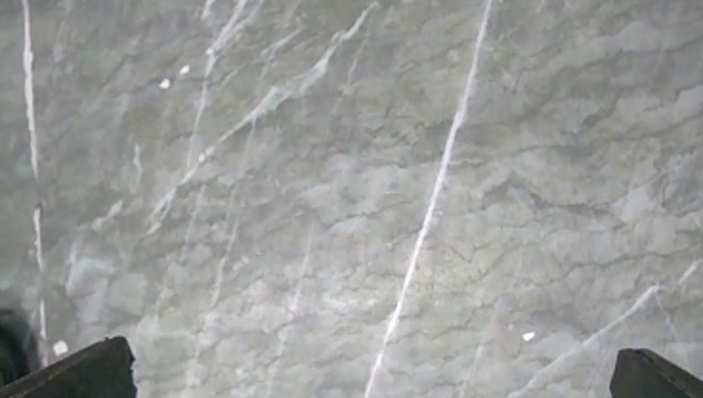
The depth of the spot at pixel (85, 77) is 14 inches.
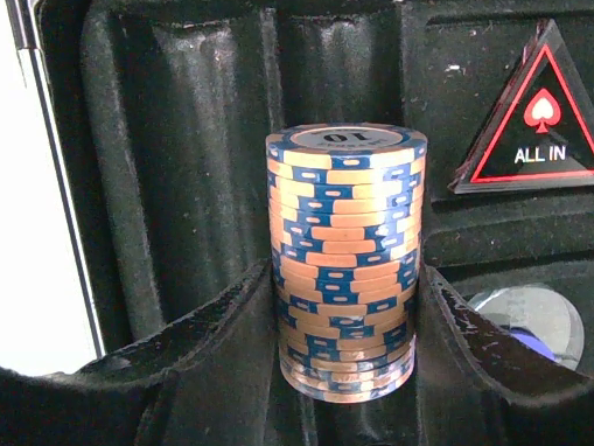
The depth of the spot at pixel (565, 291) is 8 inches.
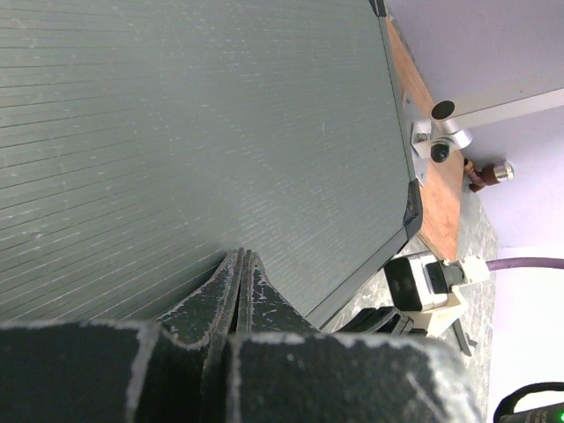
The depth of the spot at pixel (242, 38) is 6 inches.
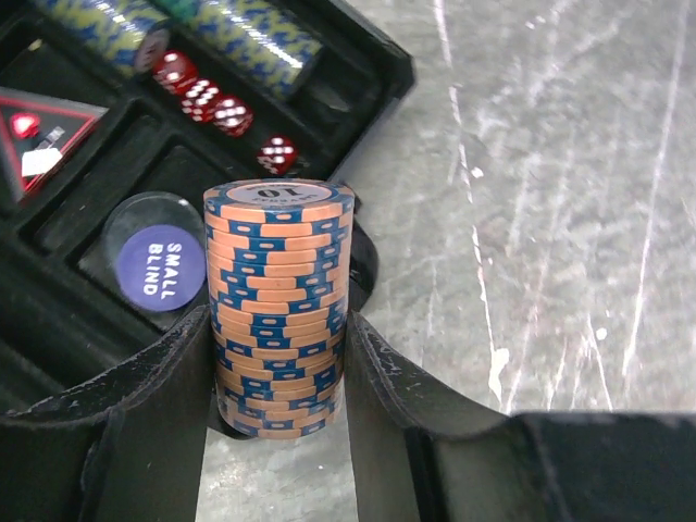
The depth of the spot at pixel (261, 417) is 5 inches.
